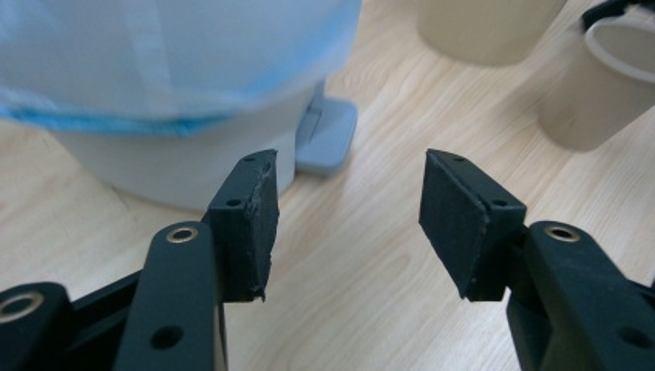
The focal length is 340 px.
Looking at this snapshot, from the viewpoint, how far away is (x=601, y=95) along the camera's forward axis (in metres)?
0.247

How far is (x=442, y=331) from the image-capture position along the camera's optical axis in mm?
205

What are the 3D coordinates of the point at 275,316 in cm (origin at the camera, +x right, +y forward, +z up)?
(-3.2, 20.8, -8.1)

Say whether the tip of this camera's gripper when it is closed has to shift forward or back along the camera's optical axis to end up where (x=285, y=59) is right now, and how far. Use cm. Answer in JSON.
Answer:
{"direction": "forward", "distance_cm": 3.7}

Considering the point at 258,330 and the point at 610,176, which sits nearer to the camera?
the point at 258,330

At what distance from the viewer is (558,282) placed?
0.060 meters

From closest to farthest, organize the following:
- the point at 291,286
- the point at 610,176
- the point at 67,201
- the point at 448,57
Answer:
the point at 291,286 → the point at 67,201 → the point at 610,176 → the point at 448,57

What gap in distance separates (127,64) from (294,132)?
0.108m

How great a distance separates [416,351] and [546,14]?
322mm

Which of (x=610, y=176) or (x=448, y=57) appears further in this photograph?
(x=448, y=57)

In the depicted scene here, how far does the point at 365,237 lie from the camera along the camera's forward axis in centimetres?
24.0

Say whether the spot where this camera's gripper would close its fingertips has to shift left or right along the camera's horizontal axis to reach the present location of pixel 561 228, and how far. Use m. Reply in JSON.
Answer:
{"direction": "right", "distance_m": 0.042}

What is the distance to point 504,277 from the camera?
8.2cm

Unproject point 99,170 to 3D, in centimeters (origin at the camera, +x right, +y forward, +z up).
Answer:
(-15.3, 22.4, 1.0)

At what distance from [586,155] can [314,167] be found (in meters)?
0.243

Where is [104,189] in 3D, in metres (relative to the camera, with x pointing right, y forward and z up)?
(-0.169, 0.252, -0.003)

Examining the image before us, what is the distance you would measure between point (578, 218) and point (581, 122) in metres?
0.080

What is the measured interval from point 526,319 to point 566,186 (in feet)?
0.827

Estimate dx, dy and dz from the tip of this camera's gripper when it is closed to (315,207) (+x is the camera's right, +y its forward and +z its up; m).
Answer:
(-0.019, 0.141, -0.015)

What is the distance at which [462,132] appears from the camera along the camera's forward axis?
0.302m

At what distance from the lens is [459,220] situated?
9.0cm

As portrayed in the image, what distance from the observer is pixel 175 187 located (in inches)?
8.60

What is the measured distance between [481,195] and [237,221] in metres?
0.059

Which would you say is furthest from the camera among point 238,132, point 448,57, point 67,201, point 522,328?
point 448,57

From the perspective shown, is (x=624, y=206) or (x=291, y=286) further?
(x=624, y=206)

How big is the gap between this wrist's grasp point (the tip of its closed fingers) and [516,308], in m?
0.055

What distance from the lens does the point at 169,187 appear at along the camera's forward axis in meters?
0.219
